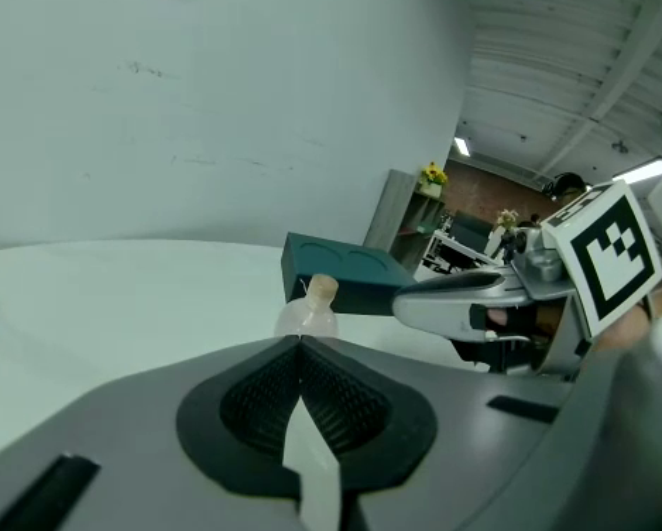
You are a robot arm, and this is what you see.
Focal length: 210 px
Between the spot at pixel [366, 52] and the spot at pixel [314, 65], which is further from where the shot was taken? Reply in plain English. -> Farther: the spot at pixel [366, 52]
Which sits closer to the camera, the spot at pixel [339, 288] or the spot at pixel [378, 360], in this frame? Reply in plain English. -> I'd say the spot at pixel [378, 360].
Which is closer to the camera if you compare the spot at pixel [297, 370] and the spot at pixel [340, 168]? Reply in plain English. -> The spot at pixel [297, 370] is nearer the lens.
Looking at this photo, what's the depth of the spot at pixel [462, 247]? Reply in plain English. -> Around 120.1 inches.
